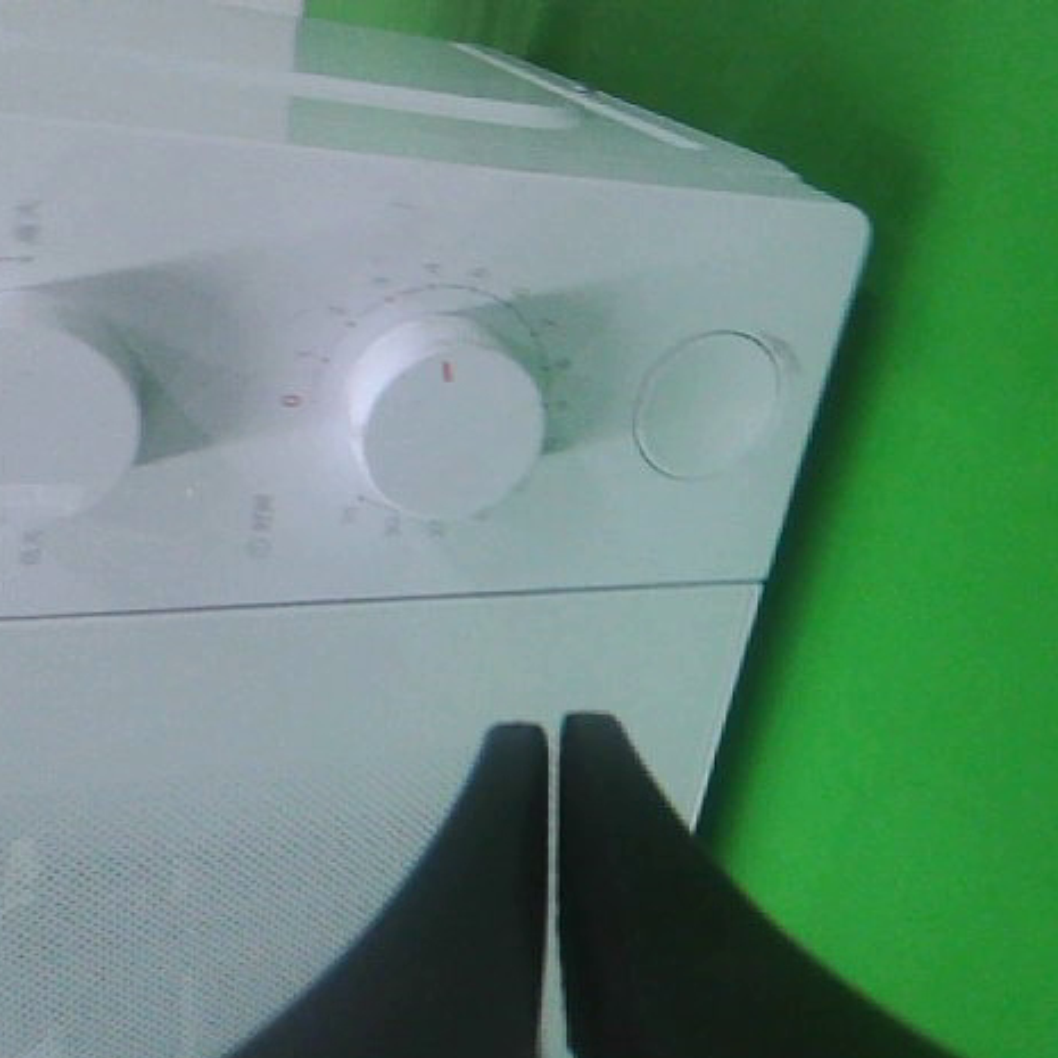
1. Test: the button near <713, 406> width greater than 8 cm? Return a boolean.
False
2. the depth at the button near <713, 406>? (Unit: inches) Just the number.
9.5
